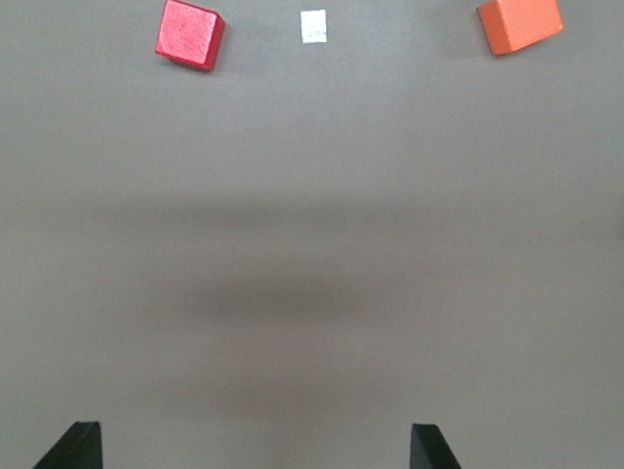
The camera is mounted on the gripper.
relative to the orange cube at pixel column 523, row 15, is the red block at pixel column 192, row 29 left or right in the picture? left
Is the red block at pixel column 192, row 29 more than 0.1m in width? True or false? false
